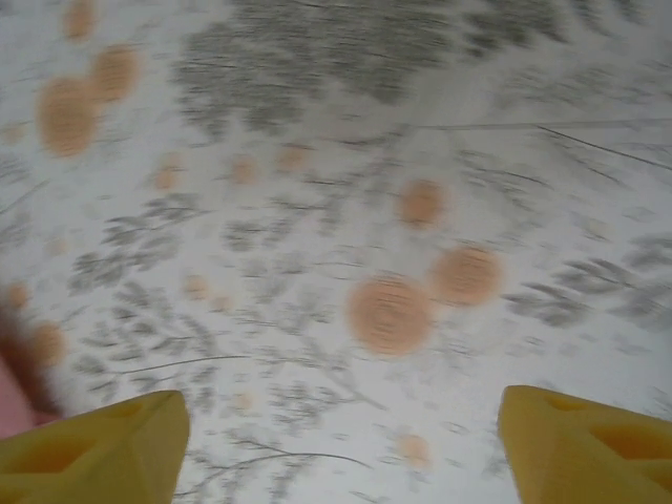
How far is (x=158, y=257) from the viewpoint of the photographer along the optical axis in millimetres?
231

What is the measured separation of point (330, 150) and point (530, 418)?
15.0 cm

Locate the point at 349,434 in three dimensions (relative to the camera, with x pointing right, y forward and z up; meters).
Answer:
(0.005, 0.208, -0.093)

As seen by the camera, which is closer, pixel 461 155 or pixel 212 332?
pixel 461 155

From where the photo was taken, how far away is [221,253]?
0.721ft

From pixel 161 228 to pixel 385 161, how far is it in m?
0.13

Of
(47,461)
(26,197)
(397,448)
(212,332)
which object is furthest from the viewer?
(26,197)

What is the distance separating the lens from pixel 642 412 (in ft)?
0.56

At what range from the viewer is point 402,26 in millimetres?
185

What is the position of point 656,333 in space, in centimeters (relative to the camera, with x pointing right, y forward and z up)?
(13.2, 16.8, -3.4)

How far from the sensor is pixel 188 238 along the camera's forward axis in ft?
0.74

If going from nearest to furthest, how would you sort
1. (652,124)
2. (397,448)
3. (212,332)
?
1. (652,124)
2. (397,448)
3. (212,332)

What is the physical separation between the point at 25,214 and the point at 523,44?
0.968 feet

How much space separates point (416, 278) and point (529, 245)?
0.05 m

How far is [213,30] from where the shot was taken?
0.690 ft

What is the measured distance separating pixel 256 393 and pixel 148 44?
0.20m

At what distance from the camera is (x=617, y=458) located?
60mm

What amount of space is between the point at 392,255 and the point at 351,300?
3.0 cm

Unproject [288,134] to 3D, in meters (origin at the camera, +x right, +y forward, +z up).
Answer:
(-0.025, 0.204, 0.058)

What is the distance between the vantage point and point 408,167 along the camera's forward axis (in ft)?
0.62

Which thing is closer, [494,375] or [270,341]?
[494,375]

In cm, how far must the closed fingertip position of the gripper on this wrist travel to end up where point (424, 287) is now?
10.8

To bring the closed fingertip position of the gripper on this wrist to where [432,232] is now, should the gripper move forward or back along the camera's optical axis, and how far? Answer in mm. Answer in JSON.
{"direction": "forward", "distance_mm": 96}

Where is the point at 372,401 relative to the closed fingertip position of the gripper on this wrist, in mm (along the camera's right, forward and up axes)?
(15, 110, -39)

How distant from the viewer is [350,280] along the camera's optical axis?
0.661 feet

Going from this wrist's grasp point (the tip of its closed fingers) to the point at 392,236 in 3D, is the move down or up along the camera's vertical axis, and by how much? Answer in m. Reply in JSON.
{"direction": "up", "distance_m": 0.043}

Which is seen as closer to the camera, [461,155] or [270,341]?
[461,155]
